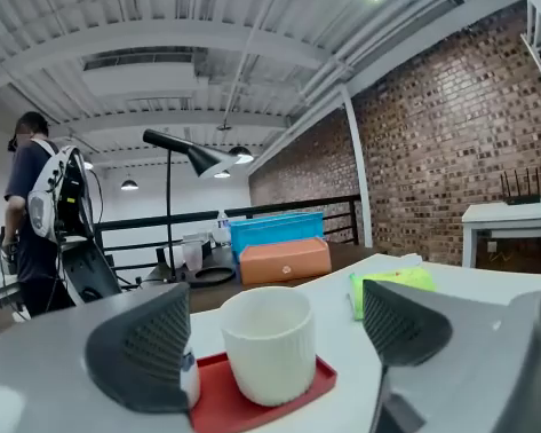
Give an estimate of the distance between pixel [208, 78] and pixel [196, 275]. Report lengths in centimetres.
255

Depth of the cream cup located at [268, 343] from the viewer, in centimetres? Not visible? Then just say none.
12

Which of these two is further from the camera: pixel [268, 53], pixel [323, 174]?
pixel [323, 174]

